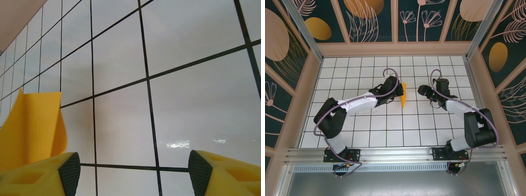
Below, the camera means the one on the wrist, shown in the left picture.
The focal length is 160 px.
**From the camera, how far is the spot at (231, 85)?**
About 138 millimetres from the camera.

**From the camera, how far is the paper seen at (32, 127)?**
About 174 millimetres from the camera.

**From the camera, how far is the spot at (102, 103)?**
About 236 millimetres from the camera.

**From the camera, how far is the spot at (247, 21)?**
About 138 millimetres from the camera.

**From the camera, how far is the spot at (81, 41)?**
About 295 millimetres from the camera.

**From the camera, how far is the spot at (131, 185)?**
About 187 millimetres from the camera.

